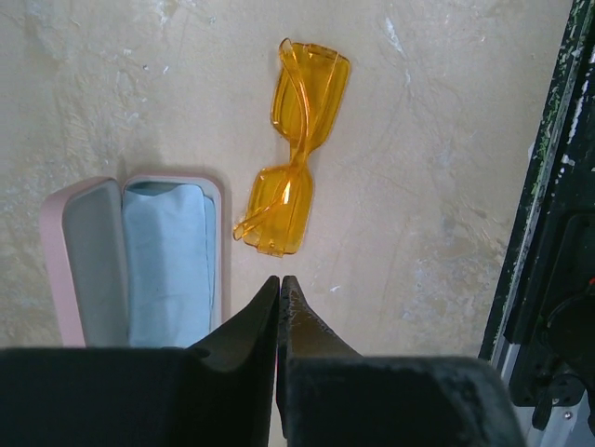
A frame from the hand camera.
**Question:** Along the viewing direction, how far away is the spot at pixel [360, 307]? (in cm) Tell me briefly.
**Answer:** The spot at pixel [360, 307] sits 31cm from the camera.

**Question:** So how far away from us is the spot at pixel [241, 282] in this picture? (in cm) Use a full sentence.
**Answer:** The spot at pixel [241, 282] appears at a camera distance of 30cm.

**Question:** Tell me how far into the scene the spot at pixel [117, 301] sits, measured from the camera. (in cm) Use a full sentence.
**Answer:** The distance between the lens and the spot at pixel [117, 301] is 27cm.

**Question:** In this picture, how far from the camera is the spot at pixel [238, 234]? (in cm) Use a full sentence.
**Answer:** From the viewpoint of this photo, the spot at pixel [238, 234] is 28cm away.

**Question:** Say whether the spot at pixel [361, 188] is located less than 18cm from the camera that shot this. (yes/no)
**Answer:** No.

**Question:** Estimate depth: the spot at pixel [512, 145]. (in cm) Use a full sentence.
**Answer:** The range from the camera to the spot at pixel [512, 145] is 27cm.

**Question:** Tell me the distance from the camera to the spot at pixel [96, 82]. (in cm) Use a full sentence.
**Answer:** Judging by eye, the spot at pixel [96, 82] is 24cm from the camera.

